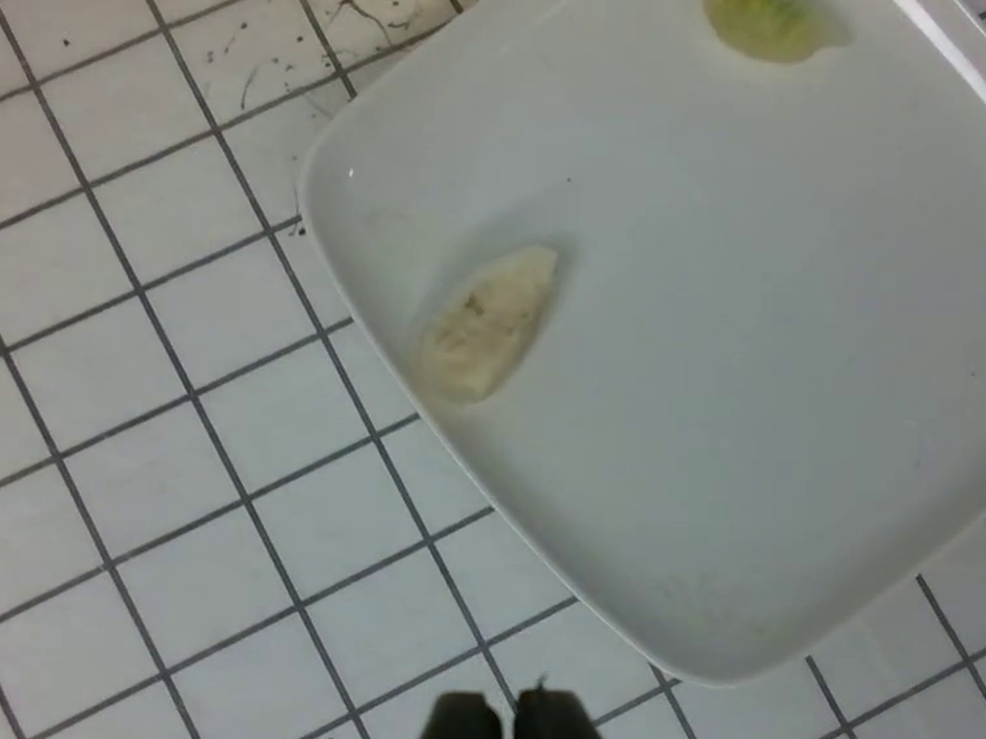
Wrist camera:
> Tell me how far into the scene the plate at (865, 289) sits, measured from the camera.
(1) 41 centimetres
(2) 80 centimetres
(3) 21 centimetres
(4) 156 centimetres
1
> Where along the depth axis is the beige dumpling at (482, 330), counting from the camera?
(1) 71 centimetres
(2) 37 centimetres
2
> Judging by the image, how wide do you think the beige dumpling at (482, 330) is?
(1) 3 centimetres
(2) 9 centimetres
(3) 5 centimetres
1
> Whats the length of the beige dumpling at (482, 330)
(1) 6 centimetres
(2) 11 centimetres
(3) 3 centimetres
1
